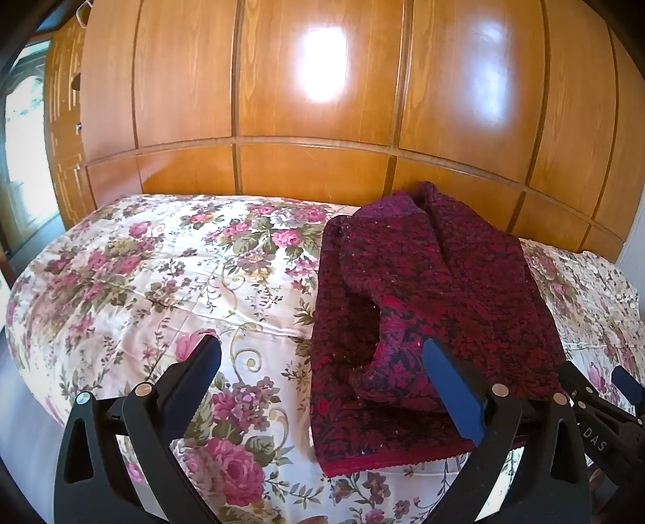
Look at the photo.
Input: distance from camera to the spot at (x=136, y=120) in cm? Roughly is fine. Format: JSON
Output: {"result_cm": 50}
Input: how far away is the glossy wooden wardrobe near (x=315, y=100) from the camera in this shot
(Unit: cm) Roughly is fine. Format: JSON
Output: {"result_cm": 46}
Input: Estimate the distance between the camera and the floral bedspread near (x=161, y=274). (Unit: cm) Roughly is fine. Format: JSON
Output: {"result_cm": 33}
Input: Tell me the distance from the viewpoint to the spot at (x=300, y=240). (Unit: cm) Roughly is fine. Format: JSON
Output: {"result_cm": 41}
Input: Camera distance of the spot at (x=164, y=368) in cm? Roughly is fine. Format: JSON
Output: {"result_cm": 21}
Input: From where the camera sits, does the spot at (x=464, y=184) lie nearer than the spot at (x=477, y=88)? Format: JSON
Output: {"result": false}
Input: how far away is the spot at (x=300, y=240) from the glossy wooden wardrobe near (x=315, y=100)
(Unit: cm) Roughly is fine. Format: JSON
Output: {"result_cm": 33}
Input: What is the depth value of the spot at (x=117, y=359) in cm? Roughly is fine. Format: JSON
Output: {"result_cm": 20}
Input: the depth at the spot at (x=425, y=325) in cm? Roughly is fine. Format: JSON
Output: {"result_cm": 15}
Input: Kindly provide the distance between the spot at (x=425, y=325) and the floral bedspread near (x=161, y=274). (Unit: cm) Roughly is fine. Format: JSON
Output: {"result_cm": 36}
